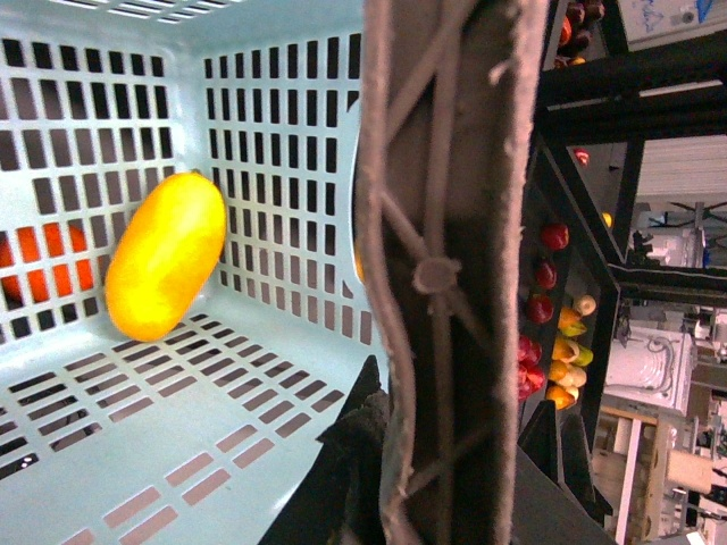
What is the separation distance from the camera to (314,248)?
31.3cm

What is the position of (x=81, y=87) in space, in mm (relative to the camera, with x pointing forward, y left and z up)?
(273, 171, 116)

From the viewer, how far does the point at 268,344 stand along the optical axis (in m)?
0.326

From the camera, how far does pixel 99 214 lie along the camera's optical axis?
0.300m

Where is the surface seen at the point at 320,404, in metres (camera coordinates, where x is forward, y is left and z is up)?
(0.280, 0.026, -0.078)

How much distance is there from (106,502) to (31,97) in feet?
0.736

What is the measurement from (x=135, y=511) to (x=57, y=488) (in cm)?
4.3

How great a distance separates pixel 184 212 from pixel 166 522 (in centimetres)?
18.7

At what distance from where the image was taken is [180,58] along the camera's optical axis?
1.027ft

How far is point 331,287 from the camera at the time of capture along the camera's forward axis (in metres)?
0.316

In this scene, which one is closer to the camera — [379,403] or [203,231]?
[379,403]

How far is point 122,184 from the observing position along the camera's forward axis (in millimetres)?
305

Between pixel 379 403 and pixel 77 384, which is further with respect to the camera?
pixel 77 384

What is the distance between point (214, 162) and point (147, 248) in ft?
0.281

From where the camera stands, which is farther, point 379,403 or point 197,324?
point 197,324

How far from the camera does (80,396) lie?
10.73 inches

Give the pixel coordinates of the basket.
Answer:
[274,136]

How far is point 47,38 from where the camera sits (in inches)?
10.07
